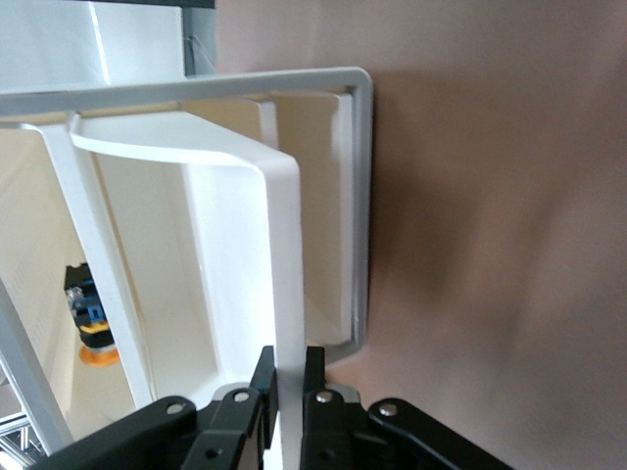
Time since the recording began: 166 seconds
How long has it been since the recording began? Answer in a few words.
166 seconds
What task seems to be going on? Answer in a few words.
opening or closing a drawer
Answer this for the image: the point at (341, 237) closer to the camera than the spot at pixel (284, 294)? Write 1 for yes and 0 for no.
0
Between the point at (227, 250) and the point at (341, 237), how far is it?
approximately 16.0 centimetres
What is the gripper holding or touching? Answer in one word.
drawer
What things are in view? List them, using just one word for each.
gripper, drawer, toy, frame, metalwork
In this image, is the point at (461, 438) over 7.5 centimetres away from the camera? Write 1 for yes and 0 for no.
1
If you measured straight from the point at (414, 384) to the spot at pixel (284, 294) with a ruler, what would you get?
approximately 25.6 centimetres
